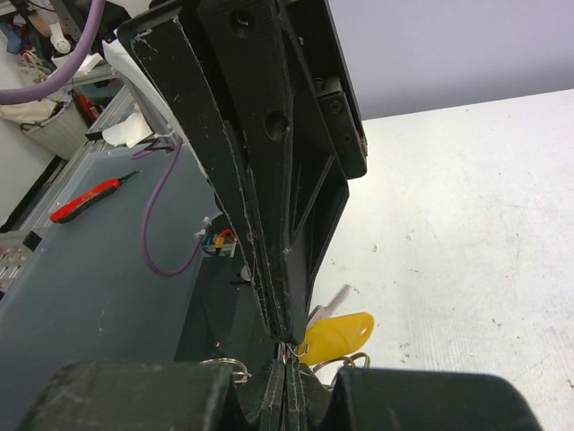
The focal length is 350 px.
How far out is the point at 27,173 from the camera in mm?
2433

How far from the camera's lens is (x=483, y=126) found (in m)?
0.575

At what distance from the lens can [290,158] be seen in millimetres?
121

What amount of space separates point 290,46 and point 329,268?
0.377 metres

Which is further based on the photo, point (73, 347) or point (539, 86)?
point (539, 86)

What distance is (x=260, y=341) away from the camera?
42.8 centimetres

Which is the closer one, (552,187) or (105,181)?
(552,187)

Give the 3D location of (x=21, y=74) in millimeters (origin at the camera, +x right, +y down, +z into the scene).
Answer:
(-1795, -944, 2370)

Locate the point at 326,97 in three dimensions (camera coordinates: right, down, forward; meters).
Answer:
(0.016, -0.047, 0.143)

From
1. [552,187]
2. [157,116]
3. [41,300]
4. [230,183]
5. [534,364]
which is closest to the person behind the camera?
[230,183]

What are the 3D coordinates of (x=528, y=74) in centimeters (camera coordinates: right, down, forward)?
(42.5, -24.3, 61.0)

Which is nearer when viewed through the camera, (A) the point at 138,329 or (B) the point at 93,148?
(A) the point at 138,329

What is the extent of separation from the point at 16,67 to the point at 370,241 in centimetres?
286.7

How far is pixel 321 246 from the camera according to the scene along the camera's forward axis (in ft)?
0.500

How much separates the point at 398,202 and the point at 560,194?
20.2 cm

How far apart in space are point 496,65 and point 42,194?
2.817m

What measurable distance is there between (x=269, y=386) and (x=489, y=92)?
2.353 ft

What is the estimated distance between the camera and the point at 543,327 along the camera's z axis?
35.7 centimetres

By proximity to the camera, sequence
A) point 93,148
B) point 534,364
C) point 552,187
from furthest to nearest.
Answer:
point 93,148 → point 552,187 → point 534,364

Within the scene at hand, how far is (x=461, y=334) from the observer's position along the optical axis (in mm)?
373

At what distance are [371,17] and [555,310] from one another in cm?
48.7

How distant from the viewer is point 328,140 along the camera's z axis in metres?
0.152

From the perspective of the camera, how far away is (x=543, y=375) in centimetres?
33.0
